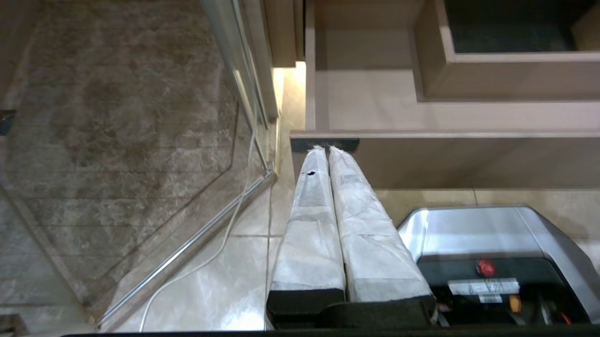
line length the spot at pixel 140,148 to the spot at pixel 362,75 (centimetres) = 62.4
the spot at pixel 462,99 vs the spot at pixel 168,254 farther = spot at pixel 168,254
the spot at pixel 140,148 depth estimate (centimetres) = 85.2
nearest to cam (the spot at pixel 206,310|the spot at pixel 59,136) = spot at pixel 206,310
depth to the spot at pixel 86,269 (centimetres) = 74.3
the spot at pixel 362,75 distance from viewpoint (centimetres) = 67.1
